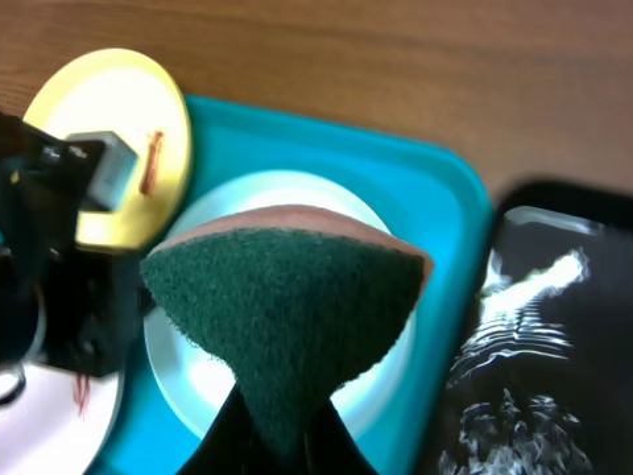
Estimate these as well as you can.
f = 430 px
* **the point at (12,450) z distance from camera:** 322 millimeters
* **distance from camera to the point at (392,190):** 296 millimeters
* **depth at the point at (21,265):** 176 millimeters
